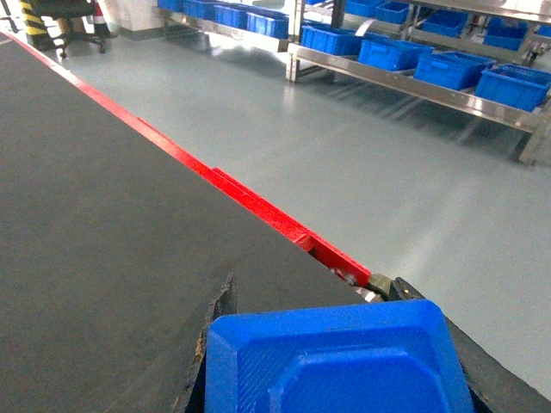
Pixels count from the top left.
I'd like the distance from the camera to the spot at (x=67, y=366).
About 33.0 centimetres.
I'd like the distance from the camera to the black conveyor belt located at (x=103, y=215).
About 50.4 centimetres.
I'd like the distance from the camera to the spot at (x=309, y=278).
About 43.2 centimetres.
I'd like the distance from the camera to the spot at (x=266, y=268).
About 44.2 centimetres.
